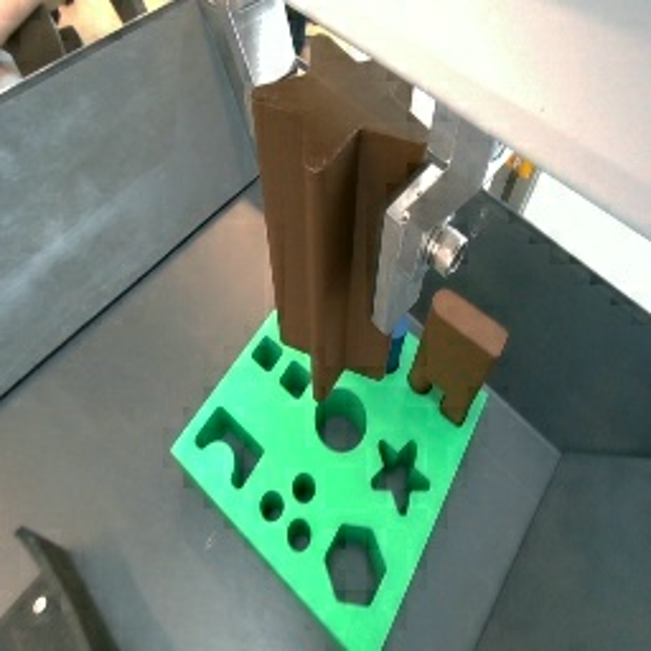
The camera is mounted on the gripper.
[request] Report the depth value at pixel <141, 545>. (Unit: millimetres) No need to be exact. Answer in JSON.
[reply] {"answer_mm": 391}
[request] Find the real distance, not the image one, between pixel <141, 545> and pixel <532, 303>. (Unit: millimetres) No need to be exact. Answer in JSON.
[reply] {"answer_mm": 433}
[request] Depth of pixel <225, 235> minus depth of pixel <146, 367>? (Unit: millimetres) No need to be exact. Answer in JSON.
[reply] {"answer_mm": 92}
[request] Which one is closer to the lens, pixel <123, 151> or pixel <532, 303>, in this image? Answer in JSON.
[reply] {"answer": "pixel <532, 303>"}
